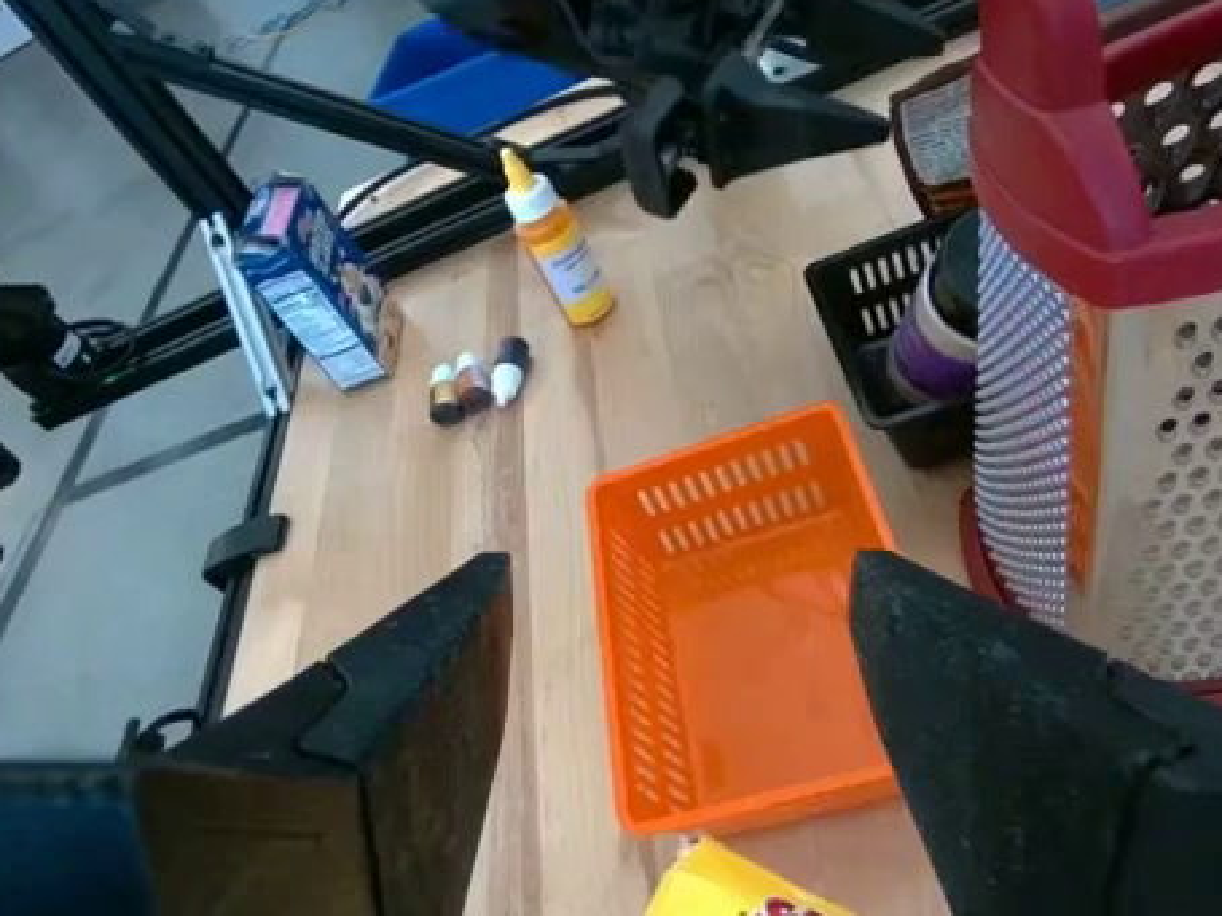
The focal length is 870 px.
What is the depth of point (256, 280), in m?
0.533
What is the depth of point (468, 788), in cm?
8.5
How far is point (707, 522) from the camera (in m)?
0.389
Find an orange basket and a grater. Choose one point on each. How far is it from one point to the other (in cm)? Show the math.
Orange basket: pixel (731, 525), depth ≈ 39.0 cm
Grater: pixel (1215, 441), depth ≈ 20.6 cm
Gap across the image ≈ 9.5 cm
Depth gap = 39.0 - 20.6 = 18.4 cm
Total distance = √(gap across the image² + depth gap²) = √(9.5² + 18.4²) = 20.7 cm
